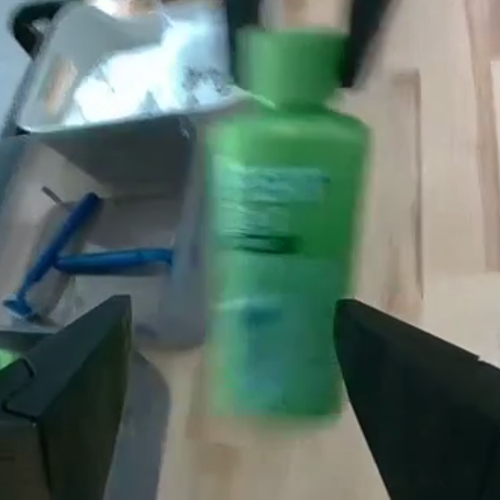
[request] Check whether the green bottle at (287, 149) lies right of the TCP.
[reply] Yes
